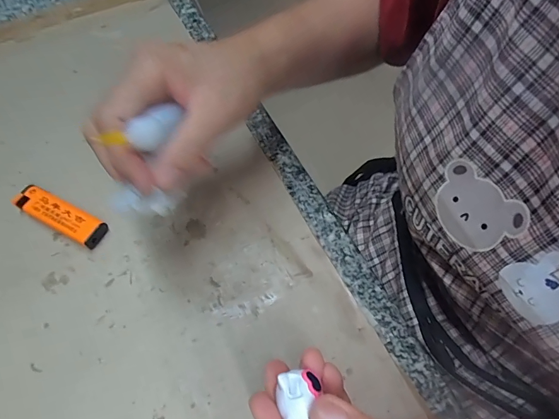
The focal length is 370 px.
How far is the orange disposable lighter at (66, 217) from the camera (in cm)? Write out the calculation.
Edge pixels: (19, 194), (103, 239)
Physical size ≈ 7.6 cm
Size in pixels = sqrt((103 - 19)^2 + (239 - 194)^2) = 95 px
Distance from the camera = focal length * physical size / size in pixels = 370 * 7.6 / 95 = 29.6 cm
